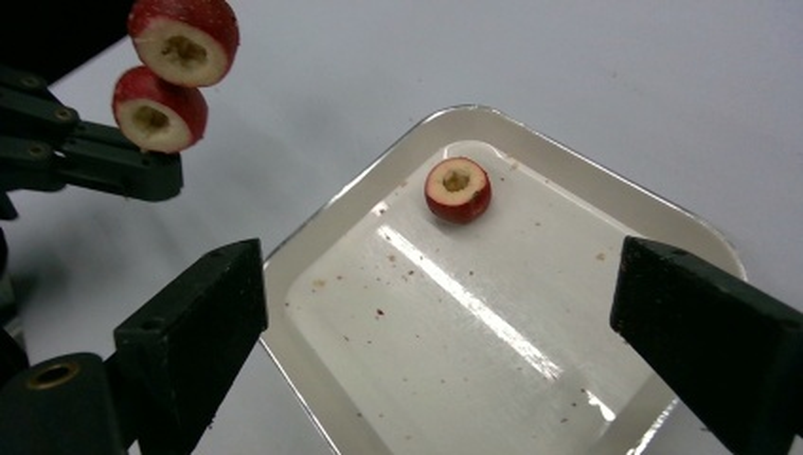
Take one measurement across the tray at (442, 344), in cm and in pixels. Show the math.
Physical span ~ 15.4 cm
Opposite edges: (306, 222), (666, 413)
Apparent span = sqrt((666 - 306)**2 + (413 - 222)**2) = 408 px
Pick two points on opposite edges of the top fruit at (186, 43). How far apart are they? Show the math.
Physical span ~ 3.1 cm
Opposite edges: (133, 43), (237, 43)
Apparent span = 237 - 133 = 104 px
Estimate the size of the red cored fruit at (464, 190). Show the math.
Physical span ~ 2.9 cm
Opposite edges: (425, 190), (491, 190)
Apparent span = 491 - 425 = 66 px
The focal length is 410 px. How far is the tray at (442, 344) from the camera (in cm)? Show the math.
Depth = focal length * physical span / apparent span = 410 * 15.4 / 408 = 15.5 cm
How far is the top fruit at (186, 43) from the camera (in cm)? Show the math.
Depth = focal length * physical span / apparent span = 410 * 3.1 / 104 = 12.2 cm
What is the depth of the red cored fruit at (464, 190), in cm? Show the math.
Depth = focal length * physical span / apparent span = 410 * 2.9 / 66 = 18.0 cm
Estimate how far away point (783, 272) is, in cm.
14.9
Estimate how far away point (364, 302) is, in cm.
18.3
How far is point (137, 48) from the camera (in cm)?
12.8
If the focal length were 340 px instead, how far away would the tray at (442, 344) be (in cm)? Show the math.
Depth = focal length * physical span / apparent span = 340 * 15.4 / 408 = 12.8 cm
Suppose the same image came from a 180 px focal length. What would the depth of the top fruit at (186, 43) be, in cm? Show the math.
Depth = focal length * physical span / apparent span = 180 * 3.1 / 104 = 5.4 cm
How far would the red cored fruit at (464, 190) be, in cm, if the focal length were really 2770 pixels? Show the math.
Depth = focal length * physical span / apparent span = 2770 * 2.9 / 66 = 121.7 cm
